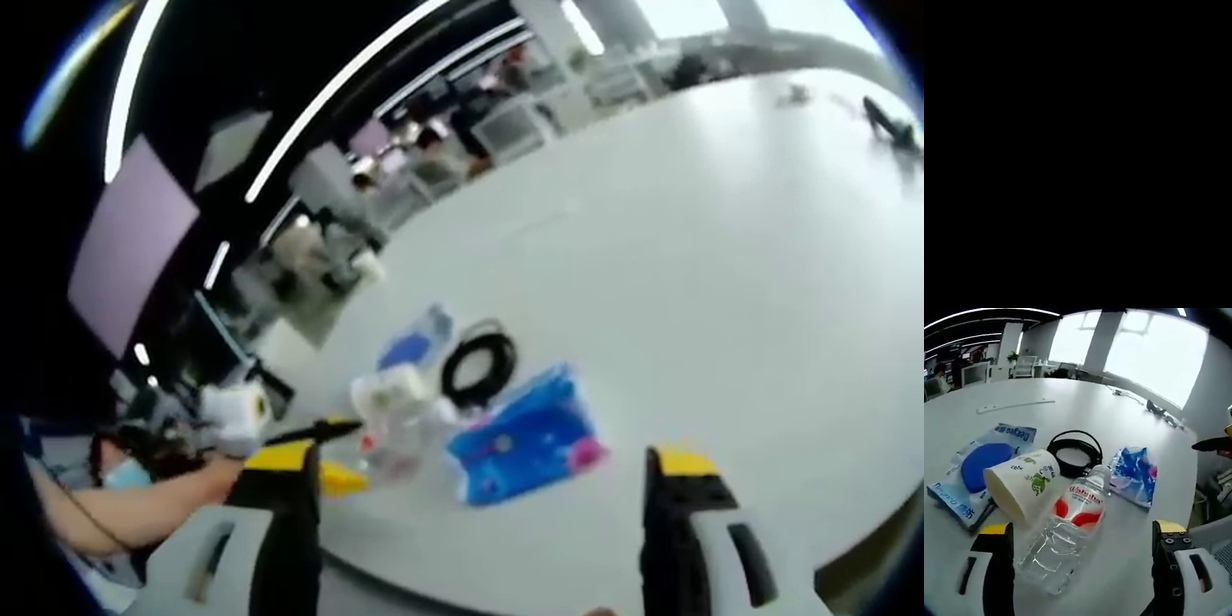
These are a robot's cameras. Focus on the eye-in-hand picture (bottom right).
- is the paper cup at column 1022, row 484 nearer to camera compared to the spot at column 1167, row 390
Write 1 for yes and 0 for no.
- 1
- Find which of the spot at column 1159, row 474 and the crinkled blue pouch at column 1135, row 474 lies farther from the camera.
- The spot at column 1159, row 474.
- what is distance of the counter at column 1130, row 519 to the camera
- 18.5 centimeters.
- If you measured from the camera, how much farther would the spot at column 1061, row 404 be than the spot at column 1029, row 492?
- 36.0 centimeters.
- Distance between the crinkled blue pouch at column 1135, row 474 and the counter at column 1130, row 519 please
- 7.3 centimeters.
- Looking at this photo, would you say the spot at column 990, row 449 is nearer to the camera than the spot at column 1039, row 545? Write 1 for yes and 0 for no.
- 0
